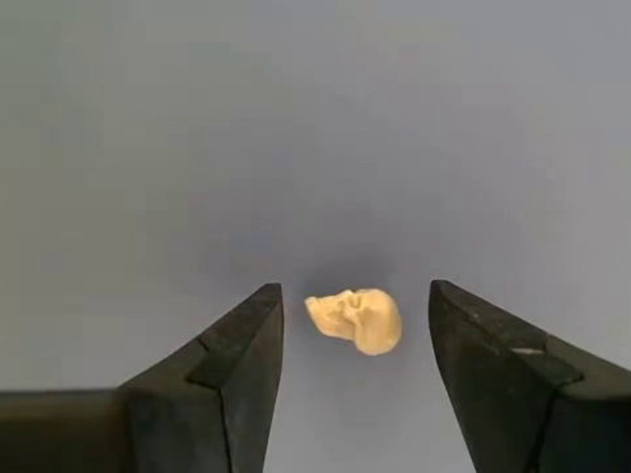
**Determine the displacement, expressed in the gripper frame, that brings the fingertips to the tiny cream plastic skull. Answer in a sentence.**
Reaching the tiny cream plastic skull means the fingers travel 0.0 centimetres to the right, 0.1 centimetres down and 0.2 centimetres back.

